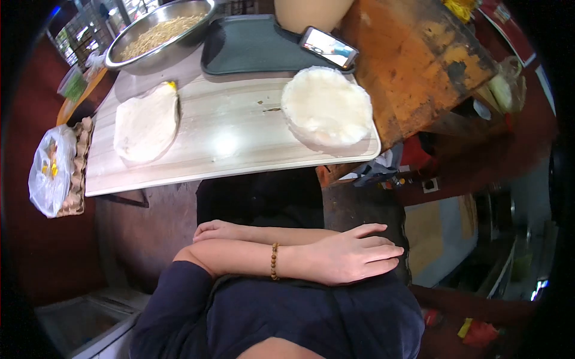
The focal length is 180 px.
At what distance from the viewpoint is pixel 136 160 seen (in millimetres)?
316

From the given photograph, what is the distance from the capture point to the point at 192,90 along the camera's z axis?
38.8 cm

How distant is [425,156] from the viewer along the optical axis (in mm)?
696

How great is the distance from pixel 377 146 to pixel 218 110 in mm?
395

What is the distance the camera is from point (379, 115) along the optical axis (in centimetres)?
41.8

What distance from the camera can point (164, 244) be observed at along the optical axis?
0.927 metres

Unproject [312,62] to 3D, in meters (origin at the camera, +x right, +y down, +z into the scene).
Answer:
(0.083, -0.334, 0.442)

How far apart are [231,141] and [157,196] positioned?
0.943 m

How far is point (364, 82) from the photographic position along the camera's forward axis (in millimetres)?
446

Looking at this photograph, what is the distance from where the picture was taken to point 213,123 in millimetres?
375

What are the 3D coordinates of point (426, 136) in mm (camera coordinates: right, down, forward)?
(656, -198, 639)

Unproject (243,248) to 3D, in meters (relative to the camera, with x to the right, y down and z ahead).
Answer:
(-0.064, 0.110, 0.272)

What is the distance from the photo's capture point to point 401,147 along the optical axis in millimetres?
685

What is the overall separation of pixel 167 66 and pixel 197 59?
0.329 ft

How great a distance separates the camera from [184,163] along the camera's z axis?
0.347m

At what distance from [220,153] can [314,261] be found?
273 mm

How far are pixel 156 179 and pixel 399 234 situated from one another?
4.803 feet

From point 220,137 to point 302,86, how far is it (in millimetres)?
216
